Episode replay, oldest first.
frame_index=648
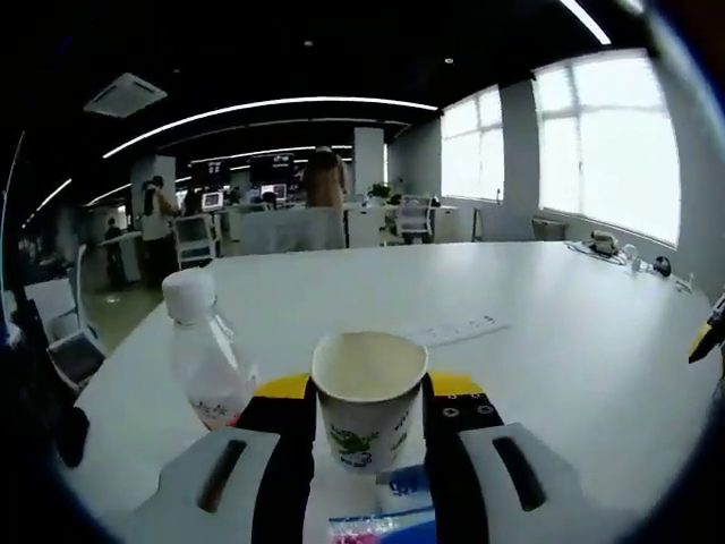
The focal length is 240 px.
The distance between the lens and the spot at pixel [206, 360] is 10 centimeters.
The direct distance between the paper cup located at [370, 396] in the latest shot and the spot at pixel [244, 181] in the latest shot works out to 408 centimeters.
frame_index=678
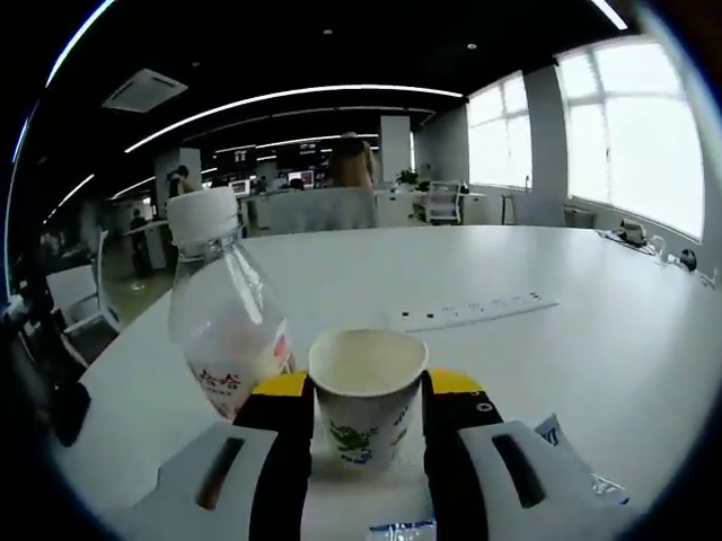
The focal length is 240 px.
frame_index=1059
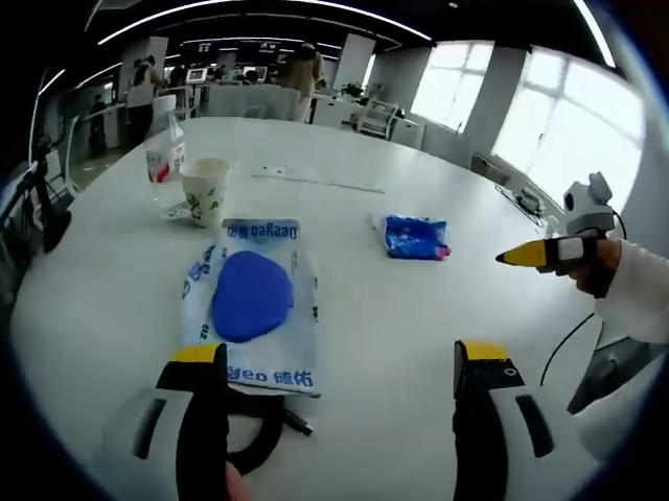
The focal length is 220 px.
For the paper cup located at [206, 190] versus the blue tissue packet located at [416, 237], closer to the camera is the paper cup.
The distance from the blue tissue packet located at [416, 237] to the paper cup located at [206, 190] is 32 centimeters.
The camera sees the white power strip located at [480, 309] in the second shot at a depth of 31 centimeters.
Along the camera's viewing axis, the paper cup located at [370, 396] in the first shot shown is 9 centimeters out.
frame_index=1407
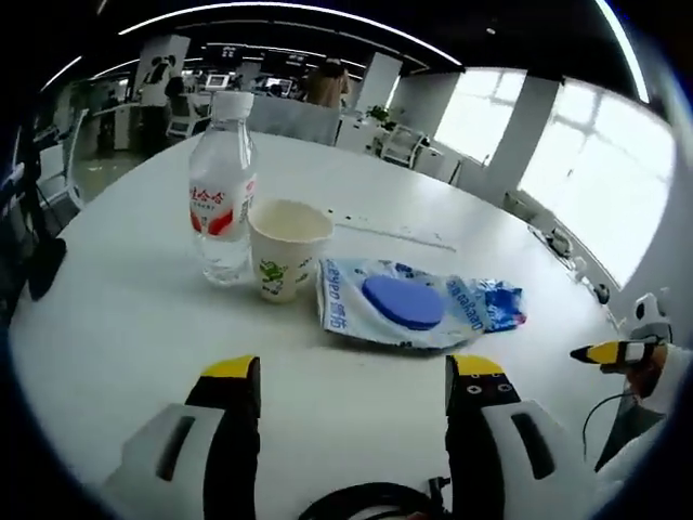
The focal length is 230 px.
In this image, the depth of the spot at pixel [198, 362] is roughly 14 centimeters.
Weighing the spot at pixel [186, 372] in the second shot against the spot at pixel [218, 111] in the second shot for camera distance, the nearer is the spot at pixel [186, 372] in the second shot.
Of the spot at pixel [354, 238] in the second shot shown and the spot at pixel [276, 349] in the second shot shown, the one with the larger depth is the spot at pixel [354, 238] in the second shot shown.
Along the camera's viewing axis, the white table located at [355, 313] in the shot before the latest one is 23 centimeters out.
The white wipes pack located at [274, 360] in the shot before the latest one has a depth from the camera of 15 centimeters.
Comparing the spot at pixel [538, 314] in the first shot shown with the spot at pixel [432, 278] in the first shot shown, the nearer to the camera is the spot at pixel [538, 314] in the first shot shown.
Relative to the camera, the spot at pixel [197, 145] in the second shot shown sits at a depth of 369 centimeters.
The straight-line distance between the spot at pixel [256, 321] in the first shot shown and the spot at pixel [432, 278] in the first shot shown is 42 centimeters.
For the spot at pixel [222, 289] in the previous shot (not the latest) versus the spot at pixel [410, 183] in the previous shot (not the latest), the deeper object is the spot at pixel [410, 183] in the previous shot (not the latest).
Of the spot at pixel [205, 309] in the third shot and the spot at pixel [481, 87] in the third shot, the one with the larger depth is the spot at pixel [481, 87] in the third shot.
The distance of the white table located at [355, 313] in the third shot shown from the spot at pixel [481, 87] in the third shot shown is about 350 centimeters.
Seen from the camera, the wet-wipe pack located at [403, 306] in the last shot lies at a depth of 24 centimeters.
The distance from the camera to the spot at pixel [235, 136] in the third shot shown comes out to 56 centimeters.
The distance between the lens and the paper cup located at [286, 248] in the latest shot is 17 centimeters.
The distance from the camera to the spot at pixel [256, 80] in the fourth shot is 223 centimeters.
